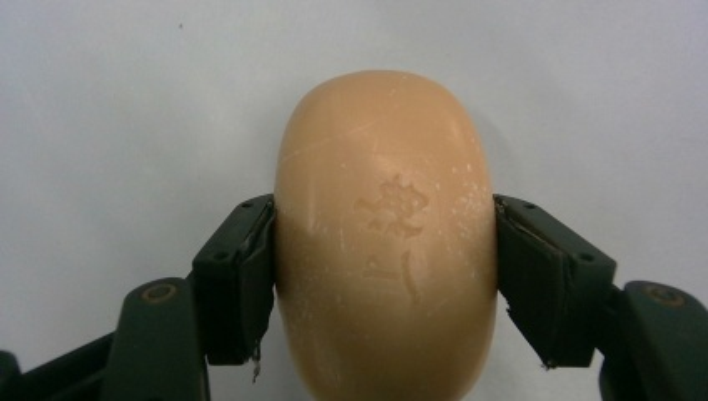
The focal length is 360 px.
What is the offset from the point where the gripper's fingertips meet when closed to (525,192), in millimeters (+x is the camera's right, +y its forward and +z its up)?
(57, 26, 9)

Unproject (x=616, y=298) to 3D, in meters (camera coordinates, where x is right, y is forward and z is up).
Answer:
(0.048, 0.065, -0.018)

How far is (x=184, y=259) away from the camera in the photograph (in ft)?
0.433

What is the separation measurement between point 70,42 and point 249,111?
2.89 inches

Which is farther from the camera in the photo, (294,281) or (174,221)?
(174,221)

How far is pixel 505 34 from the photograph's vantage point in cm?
14.4

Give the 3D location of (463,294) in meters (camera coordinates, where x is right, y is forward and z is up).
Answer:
(0.022, 0.074, -0.019)

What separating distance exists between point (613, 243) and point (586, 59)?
0.073 m

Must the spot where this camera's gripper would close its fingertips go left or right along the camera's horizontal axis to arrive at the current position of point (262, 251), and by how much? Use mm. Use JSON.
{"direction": "left", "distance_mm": 28}

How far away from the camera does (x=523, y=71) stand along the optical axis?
0.143 meters

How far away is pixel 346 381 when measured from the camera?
0.074 meters

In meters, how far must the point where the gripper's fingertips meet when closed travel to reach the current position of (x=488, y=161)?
0.055

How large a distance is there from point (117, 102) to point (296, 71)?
6.8 cm

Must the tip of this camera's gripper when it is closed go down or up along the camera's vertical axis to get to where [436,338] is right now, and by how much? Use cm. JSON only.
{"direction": "down", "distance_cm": 2.1}

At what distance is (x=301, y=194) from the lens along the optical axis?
0.077 meters

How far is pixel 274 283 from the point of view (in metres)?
0.086

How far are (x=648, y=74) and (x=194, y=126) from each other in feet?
0.590

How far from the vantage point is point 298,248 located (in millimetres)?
77

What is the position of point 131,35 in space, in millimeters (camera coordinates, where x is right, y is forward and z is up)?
(-86, 139, 63)

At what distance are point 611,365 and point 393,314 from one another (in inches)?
1.54

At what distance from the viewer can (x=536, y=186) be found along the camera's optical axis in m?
0.139

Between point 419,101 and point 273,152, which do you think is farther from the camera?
point 273,152

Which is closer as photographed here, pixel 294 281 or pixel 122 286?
pixel 294 281

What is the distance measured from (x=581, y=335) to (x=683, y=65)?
143 millimetres

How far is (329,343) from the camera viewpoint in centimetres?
7.4
